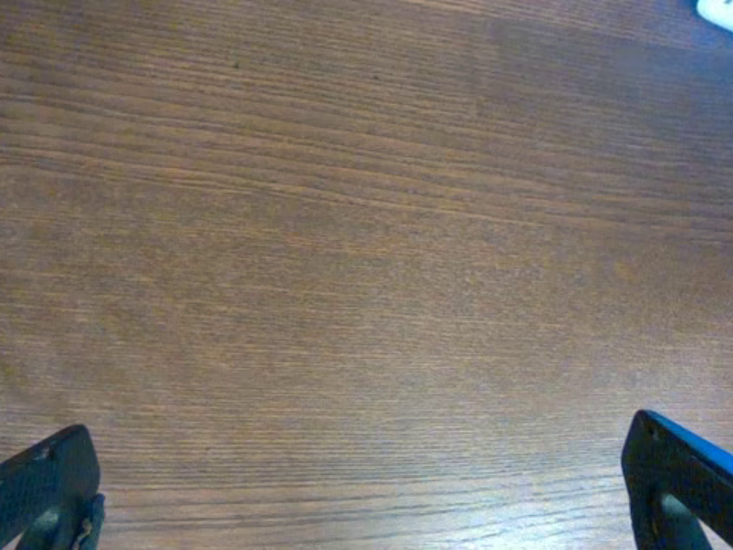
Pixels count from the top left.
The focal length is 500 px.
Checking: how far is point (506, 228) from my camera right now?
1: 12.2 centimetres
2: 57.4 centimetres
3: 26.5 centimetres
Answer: 3
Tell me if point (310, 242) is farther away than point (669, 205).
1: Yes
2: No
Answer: 2
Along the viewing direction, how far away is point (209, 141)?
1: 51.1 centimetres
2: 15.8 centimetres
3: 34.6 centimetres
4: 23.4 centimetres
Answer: 4
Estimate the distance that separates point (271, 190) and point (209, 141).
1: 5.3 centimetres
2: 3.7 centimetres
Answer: 2
